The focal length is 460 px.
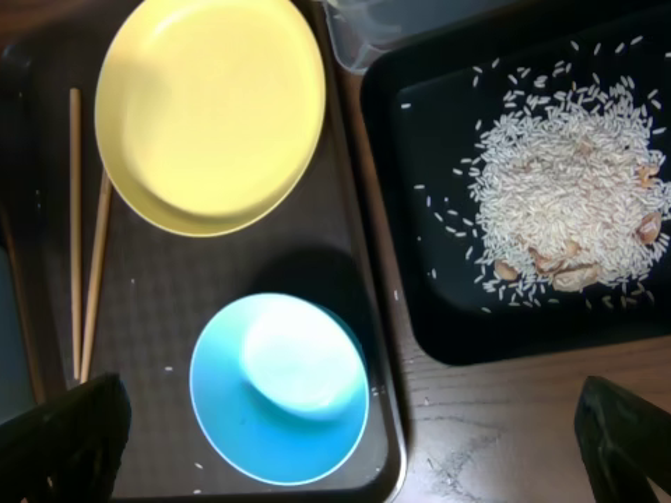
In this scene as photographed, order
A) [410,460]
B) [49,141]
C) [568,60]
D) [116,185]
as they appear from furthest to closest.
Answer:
[49,141] → [116,185] → [410,460] → [568,60]

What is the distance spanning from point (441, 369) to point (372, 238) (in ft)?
0.322

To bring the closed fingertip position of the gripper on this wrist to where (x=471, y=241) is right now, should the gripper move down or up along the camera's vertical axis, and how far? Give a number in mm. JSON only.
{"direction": "up", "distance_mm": 41}

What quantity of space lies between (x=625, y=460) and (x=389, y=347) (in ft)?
0.757

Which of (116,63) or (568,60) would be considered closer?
(568,60)

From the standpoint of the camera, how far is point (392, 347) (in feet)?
1.007

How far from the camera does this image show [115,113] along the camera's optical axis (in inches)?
13.93

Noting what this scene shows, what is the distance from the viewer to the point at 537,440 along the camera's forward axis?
0.281 metres

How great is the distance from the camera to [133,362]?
0.370 metres

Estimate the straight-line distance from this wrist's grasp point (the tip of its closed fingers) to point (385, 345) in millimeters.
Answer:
213

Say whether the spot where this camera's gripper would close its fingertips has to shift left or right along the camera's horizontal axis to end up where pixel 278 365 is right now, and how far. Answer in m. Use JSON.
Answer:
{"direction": "left", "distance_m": 0.043}

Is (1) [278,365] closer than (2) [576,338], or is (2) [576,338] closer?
(2) [576,338]

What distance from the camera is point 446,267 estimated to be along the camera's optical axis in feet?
0.964

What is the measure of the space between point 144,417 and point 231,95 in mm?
263

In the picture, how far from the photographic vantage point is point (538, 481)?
0.926 ft

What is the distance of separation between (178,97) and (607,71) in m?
0.293

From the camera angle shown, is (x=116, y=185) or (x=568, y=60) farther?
(x=116, y=185)

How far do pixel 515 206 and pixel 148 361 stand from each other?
0.979 ft

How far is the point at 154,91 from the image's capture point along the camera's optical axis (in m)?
0.353

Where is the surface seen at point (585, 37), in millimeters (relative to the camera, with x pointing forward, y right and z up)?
(263, 148, 127)

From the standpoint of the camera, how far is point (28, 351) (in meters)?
0.405

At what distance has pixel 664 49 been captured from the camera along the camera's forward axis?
251 millimetres

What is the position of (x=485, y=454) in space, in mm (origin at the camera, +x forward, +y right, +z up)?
(292, 98, -132)

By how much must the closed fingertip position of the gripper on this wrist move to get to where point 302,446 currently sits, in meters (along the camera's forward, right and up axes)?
(0.213, -0.024, -0.098)

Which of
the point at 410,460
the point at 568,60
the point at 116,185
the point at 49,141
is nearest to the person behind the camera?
the point at 568,60

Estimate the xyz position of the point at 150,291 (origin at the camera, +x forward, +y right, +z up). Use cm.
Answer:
(36.3, -14.7, -3.2)
